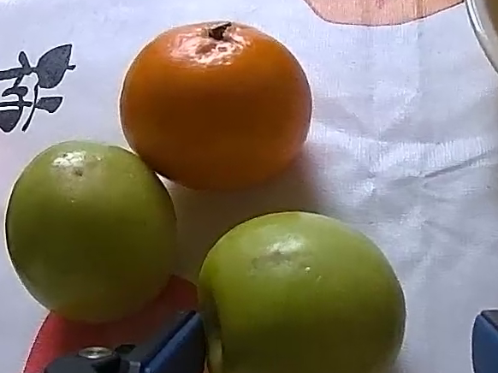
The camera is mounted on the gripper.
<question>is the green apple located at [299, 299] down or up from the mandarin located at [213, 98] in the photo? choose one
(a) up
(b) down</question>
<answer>(b) down</answer>
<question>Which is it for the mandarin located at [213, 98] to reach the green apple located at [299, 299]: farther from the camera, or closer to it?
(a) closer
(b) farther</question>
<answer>(a) closer</answer>
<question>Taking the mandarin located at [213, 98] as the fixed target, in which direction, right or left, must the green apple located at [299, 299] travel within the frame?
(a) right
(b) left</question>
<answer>(b) left</answer>
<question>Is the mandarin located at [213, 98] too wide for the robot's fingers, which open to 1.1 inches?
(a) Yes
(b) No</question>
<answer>(a) Yes</answer>
